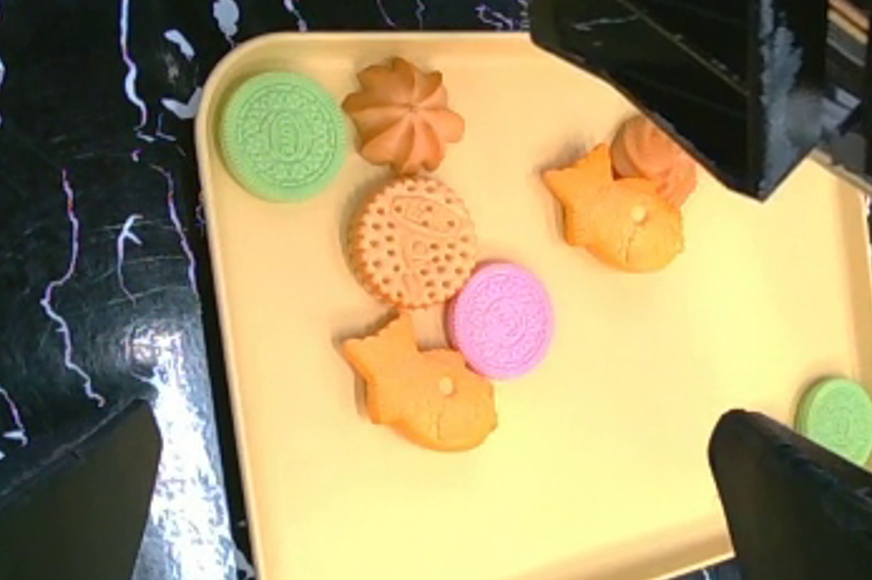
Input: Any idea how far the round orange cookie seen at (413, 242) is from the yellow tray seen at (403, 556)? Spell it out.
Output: eleven centimetres
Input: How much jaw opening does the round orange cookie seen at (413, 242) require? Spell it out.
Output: five centimetres
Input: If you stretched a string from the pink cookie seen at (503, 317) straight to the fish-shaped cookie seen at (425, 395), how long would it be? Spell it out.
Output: five centimetres
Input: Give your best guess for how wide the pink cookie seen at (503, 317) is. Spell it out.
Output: four centimetres
